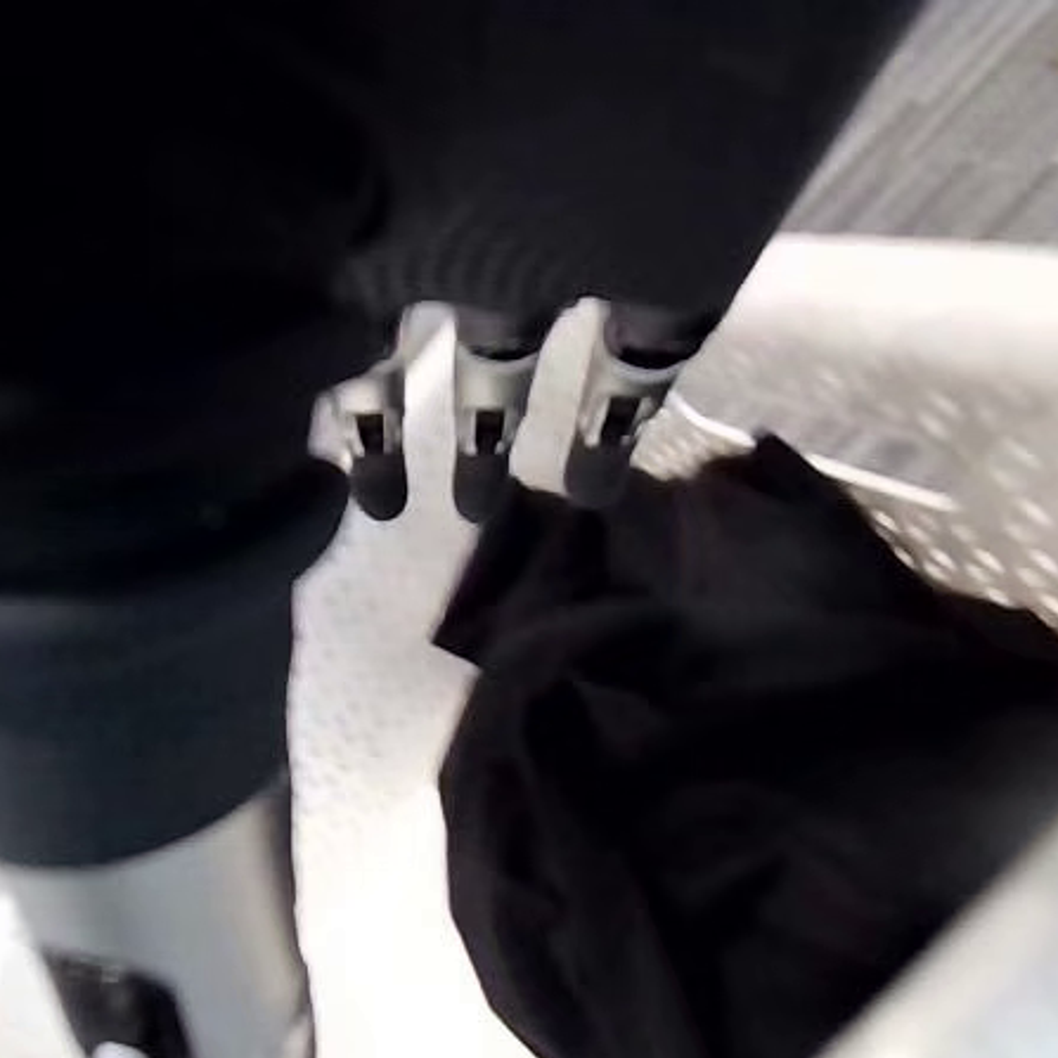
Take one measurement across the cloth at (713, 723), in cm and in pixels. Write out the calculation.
True size ≈ 18.2 cm
Opposite edges: (474, 963), (887, 550)
Apparent size = sqrt((887 - 474)^2 + (963 - 550)^2) = 584 px
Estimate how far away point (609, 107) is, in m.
0.062
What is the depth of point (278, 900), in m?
0.081
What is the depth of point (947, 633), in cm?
20.9
